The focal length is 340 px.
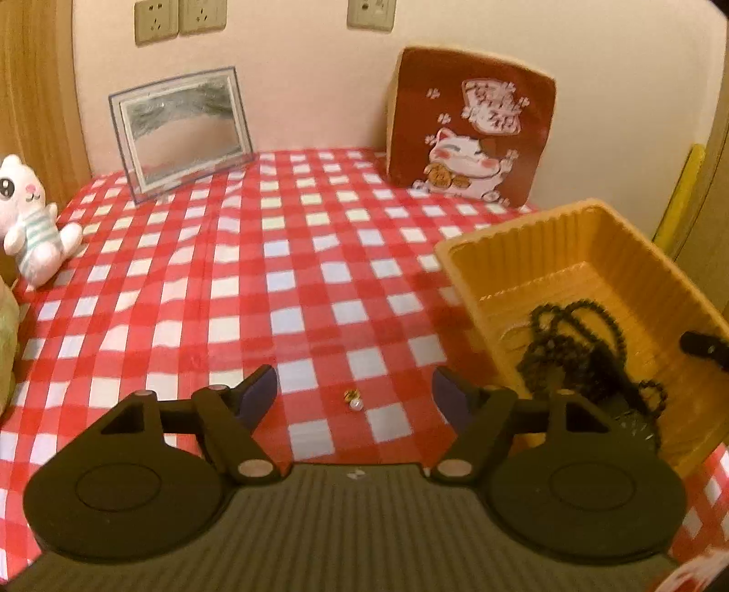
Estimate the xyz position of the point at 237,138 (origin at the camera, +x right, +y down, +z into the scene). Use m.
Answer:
(-0.198, -0.250, 0.504)

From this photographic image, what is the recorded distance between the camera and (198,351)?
25.8 centimetres

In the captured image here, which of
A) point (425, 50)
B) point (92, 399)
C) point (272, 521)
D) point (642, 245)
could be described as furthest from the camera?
point (425, 50)

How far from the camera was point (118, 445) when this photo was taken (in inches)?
2.24

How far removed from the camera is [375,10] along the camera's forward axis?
459 mm

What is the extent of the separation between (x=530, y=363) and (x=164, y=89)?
1.903 feet

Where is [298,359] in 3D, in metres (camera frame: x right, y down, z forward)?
(-0.045, 0.057, 0.264)

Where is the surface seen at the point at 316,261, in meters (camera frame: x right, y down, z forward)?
(-0.041, -0.028, 0.356)

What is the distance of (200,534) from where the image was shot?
4.0 centimetres

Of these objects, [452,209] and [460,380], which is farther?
[452,209]

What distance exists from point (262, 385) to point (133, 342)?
0.671ft

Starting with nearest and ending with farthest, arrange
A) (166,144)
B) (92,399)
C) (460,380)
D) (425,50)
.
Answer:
1. (460,380)
2. (92,399)
3. (425,50)
4. (166,144)

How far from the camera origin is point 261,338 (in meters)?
0.276

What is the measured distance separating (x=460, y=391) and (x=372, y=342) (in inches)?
6.85

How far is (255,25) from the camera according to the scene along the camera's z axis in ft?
1.442

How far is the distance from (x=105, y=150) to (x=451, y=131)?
0.639m

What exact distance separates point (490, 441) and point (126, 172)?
1.717 ft

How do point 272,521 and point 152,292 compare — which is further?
point 152,292

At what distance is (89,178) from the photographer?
496mm

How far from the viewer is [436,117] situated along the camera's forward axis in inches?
17.24

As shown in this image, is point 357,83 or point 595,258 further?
point 357,83

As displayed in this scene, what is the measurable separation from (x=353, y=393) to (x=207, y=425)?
18.0 cm

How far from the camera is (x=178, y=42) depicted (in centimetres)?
41.7
